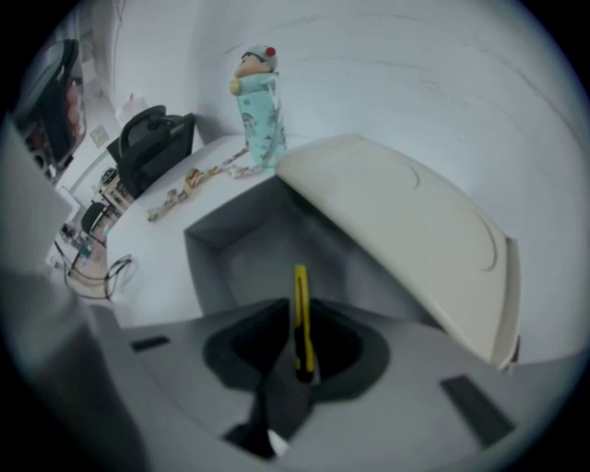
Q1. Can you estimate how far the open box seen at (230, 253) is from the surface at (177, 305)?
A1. Approximately 93 millimetres.

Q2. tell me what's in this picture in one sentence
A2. a fisheye view from a gripper over a white table, with an open grey box with a cream lid, a light teal bottle-shaped item with a strap and a character-like top, and black chairs and cables in the background.

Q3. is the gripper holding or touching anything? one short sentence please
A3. it looks like it's holding a thin yellow and black tool between its fingers.

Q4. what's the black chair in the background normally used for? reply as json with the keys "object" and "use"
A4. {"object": "black chair", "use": "sitting on"}

